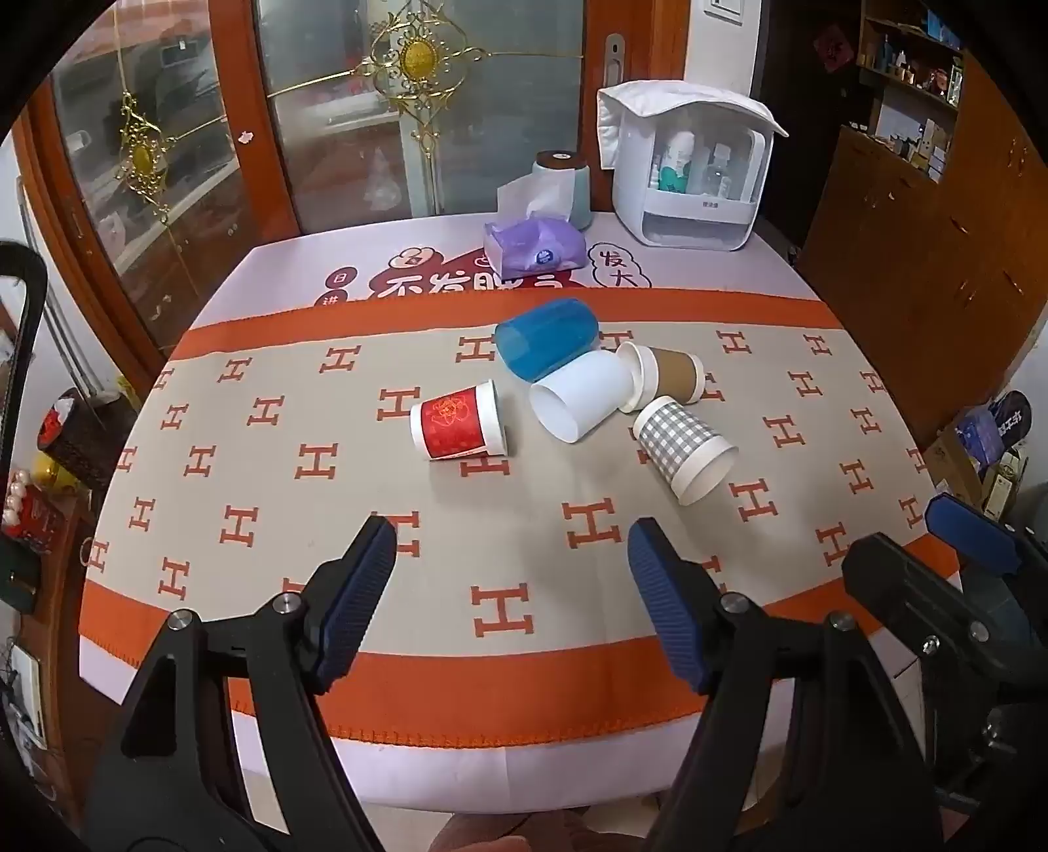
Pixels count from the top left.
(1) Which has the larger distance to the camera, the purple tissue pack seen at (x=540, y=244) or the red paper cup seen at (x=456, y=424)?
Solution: purple tissue pack
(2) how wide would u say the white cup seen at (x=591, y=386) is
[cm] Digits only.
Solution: 6.5
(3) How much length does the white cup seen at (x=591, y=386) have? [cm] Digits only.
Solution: 10.6
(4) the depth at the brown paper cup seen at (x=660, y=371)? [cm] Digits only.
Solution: 38.4
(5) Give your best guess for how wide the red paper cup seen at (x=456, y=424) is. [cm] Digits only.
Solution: 5.8
